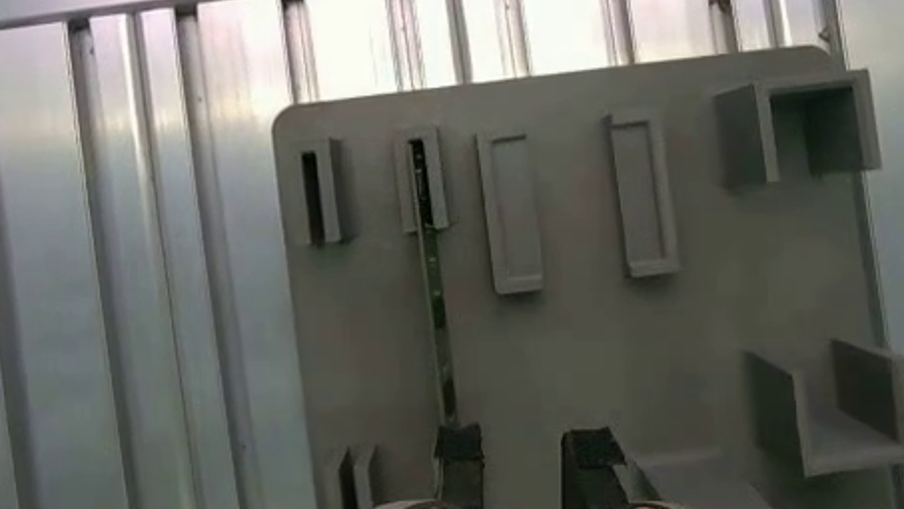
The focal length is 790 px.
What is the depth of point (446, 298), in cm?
28.4
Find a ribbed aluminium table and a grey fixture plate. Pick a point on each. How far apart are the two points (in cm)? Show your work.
Ribbed aluminium table: at (38, 310), depth ~ 28.9 cm
Grey fixture plate: at (679, 352), depth ~ 28.5 cm
Offset in the image plane ~ 23.5 cm
Depth offset = 28.9 - 28.5 = 0.4 cm
Total distance = sqrt(offset in the image plane**2 + depth offset**2) = sqrt(23.5**2 + 0.4**2) = 23.5 cm
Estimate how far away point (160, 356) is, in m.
0.29
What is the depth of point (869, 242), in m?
0.29
